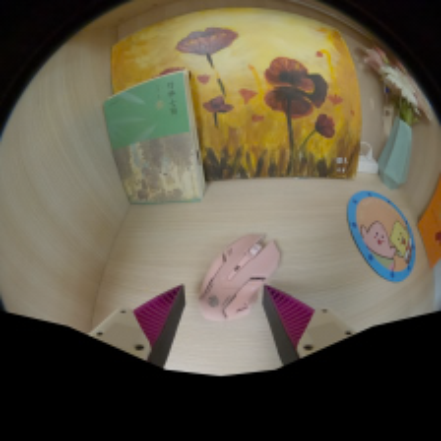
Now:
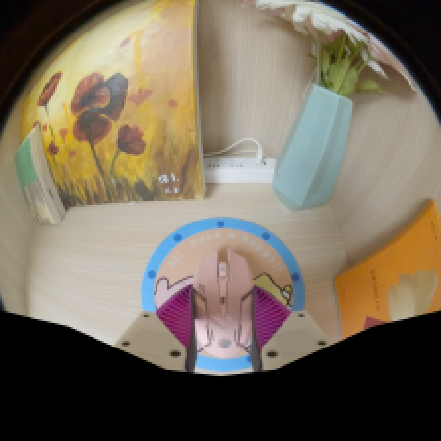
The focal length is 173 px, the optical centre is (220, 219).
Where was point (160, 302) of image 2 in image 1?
[368, 242]
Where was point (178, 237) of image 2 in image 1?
[354, 201]
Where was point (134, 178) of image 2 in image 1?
[319, 155]
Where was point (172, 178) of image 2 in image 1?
[344, 160]
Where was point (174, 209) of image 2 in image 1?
[340, 184]
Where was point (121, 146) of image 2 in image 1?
[317, 128]
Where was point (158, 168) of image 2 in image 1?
[338, 151]
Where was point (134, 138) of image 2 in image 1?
[328, 126]
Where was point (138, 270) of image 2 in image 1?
[343, 224]
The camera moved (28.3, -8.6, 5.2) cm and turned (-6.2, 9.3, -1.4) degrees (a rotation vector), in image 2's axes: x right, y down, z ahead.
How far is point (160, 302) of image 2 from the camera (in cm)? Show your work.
Same point in image 1: (368, 242)
Lens distortion: too large to triangulate
Estimated depth: about 19.1 cm
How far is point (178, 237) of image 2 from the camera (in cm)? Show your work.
Same point in image 1: (354, 201)
Lens distortion: too large to triangulate
Estimated depth: about 24.4 cm
